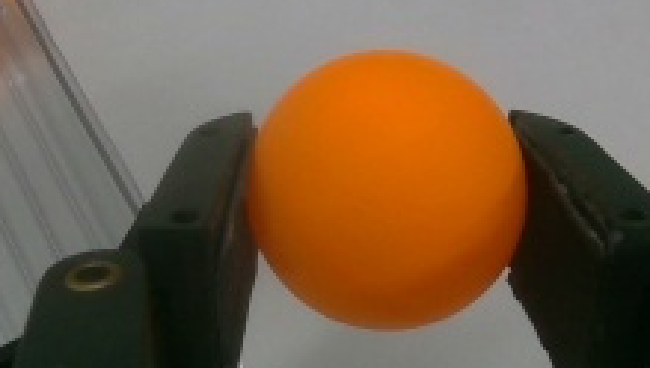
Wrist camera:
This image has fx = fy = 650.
Of the spot at pixel (506,31) and the spot at pixel (461,342), which is a longer way from the camera?
spot at pixel (506,31)
Is the orange ball located at (387,185) less than 5 inches from the camera? (yes/no)
yes
Quick one: depth of the spot at pixel (363,182) (inches)? Leave out the unit.
2.7
Can you measure the spot at pixel (506,31) to the orange ball located at (387,185) (inches)? Leave out the unit.
8.5
The spot at pixel (556,238) and the spot at pixel (330,40): which is further from the camera?
spot at pixel (330,40)
Guess how far the spot at pixel (105,146) is from the lens. I need it in inches. Leave out the unit.
8.3
Please report the distance between the lens and the spot at pixel (402,108). I need it in inches. Leave out the unit.
2.8
